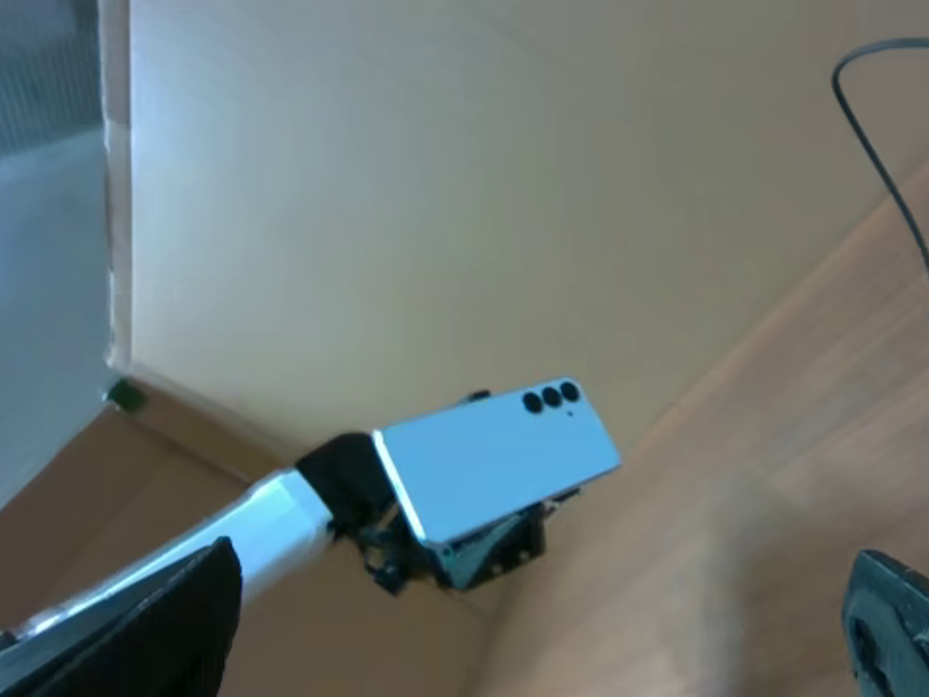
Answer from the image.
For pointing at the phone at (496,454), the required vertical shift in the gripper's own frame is down.
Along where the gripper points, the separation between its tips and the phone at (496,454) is 22.7 centimeters.
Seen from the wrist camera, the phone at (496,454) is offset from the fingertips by 2.8 centimeters to the left.
